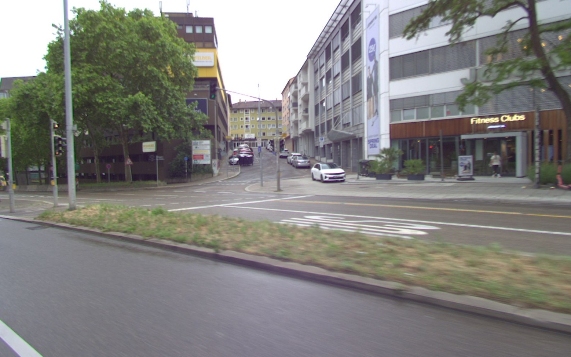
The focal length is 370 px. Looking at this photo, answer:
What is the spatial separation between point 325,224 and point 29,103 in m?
38.4

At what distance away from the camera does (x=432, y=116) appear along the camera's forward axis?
2796 centimetres

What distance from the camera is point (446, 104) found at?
1062 inches

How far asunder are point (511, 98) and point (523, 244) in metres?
21.4

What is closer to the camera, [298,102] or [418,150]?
[418,150]

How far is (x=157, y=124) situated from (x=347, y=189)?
2168cm

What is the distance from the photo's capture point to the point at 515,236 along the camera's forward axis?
7580 mm

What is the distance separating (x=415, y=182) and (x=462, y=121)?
22.3 feet

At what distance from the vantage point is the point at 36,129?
40529 mm

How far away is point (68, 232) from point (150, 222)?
233 cm

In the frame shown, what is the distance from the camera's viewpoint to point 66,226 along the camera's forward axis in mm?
10021

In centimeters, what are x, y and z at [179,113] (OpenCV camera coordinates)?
(-1151, -682, 3897)

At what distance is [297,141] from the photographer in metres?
77.3

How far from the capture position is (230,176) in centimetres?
4222

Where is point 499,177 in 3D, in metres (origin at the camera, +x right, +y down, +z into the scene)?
(13.20, -0.06, 23.11)

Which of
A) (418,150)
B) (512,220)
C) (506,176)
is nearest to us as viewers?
(512,220)

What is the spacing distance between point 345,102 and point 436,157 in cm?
1538

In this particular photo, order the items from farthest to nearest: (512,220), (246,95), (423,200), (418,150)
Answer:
(418,150) → (246,95) → (423,200) → (512,220)

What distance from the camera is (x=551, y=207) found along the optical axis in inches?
506

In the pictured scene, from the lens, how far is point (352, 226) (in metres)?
9.28

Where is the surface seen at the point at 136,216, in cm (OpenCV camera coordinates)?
(-437, 109, 1062)

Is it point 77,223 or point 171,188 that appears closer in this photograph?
point 77,223

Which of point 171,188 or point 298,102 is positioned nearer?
point 171,188
